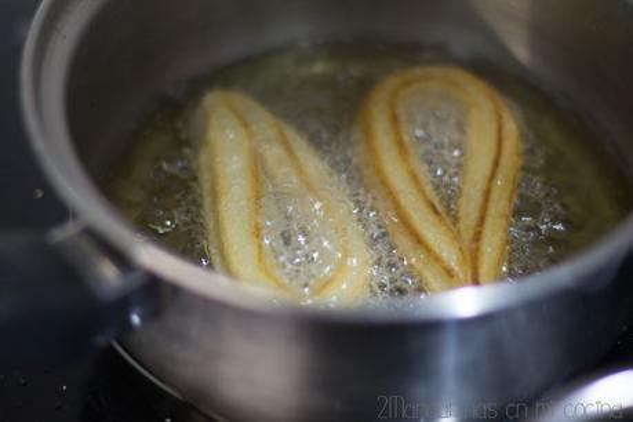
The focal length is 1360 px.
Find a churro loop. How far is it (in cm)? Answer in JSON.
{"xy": [414, 179], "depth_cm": 46.6}
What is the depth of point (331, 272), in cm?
43.6
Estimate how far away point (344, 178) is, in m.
0.48
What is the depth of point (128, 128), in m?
0.49
